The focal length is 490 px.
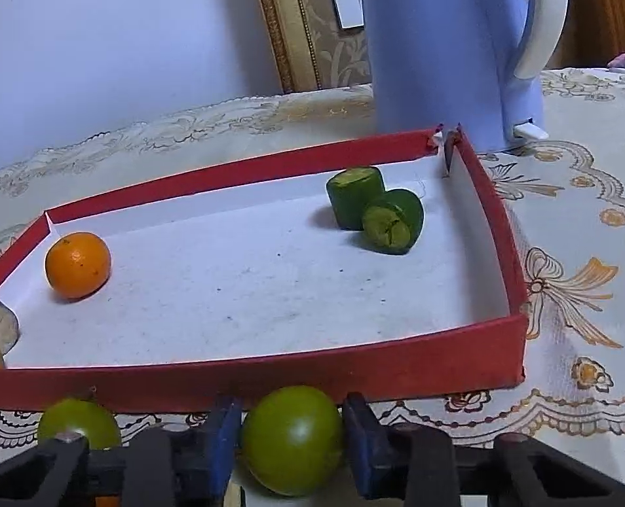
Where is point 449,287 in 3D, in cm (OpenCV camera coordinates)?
(6.5, 1.6, 22.7)

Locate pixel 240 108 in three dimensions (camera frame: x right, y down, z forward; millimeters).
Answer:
(-94, -193, 627)

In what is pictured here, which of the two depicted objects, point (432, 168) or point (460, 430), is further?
point (432, 168)

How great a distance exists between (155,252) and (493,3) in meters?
0.296

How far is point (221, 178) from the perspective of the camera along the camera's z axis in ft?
1.111

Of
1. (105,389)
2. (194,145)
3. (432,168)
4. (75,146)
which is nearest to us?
(105,389)

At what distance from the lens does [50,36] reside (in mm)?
876

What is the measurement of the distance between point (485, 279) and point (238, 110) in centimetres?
48.2

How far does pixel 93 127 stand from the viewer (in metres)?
0.980

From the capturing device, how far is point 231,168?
336mm

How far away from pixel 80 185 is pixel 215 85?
534 mm

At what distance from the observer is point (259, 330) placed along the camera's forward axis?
0.230m

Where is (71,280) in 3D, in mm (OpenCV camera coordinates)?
(-147, 15, 275)

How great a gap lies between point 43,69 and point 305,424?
106.8cm

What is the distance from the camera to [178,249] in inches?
12.36

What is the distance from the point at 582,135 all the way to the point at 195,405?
1.192 ft

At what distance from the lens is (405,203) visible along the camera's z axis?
250 millimetres

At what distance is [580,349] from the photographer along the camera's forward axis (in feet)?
0.579

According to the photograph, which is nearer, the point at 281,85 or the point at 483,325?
the point at 483,325

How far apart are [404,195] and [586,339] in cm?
11.9

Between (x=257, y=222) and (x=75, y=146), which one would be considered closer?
(x=257, y=222)

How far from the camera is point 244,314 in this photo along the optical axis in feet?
0.795

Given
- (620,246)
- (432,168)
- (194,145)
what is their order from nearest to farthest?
1. (620,246)
2. (432,168)
3. (194,145)
